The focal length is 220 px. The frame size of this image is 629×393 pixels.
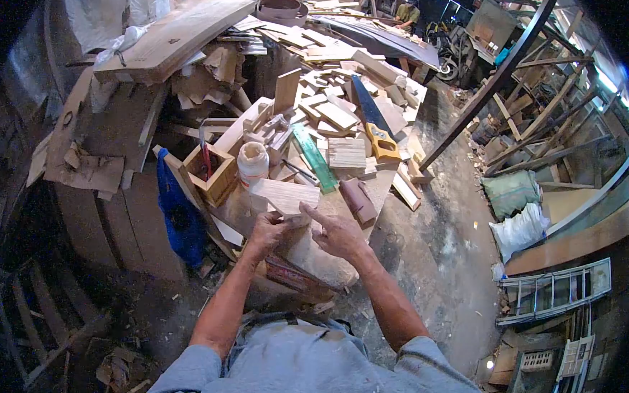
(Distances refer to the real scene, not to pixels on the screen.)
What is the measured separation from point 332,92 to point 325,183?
0.433 metres

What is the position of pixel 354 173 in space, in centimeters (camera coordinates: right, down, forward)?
(12.3, -7.3, 67.2)

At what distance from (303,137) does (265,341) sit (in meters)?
0.574

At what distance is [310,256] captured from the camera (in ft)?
1.793

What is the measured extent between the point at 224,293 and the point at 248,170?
276 millimetres

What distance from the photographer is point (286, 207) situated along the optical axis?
19.07 inches

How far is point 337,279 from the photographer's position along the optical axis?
1.728ft

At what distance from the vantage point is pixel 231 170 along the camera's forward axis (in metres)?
0.563

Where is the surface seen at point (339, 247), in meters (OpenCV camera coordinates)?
(0.053, 0.105, 0.446)

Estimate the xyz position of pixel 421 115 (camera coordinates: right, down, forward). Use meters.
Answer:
(1.323, -1.021, 2.368)

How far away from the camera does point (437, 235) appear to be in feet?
5.496

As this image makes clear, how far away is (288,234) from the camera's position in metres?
0.559

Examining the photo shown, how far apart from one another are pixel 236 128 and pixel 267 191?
0.229m

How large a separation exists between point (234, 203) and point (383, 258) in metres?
1.259

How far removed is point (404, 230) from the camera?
1.623 meters

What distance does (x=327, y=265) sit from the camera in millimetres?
543

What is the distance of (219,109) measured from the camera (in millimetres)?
874

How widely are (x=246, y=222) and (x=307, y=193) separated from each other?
0.185 meters
